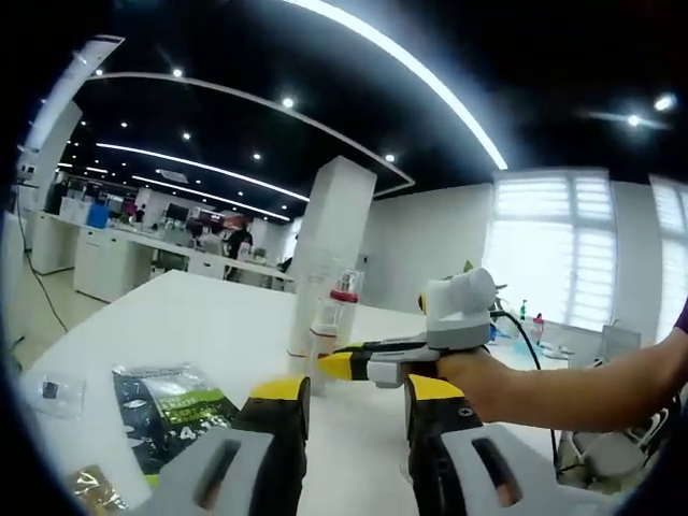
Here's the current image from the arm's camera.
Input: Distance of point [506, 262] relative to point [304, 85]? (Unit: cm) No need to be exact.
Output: Approx. 291 cm.
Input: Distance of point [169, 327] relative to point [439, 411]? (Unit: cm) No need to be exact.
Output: Approx. 38 cm.
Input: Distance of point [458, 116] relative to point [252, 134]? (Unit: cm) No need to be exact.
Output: Approx. 282 cm.
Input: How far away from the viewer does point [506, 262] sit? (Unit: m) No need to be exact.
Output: Approx. 2.11 m.
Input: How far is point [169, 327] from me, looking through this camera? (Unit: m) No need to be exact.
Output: Approx. 0.26 m.
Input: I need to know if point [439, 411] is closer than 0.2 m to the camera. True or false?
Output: True.
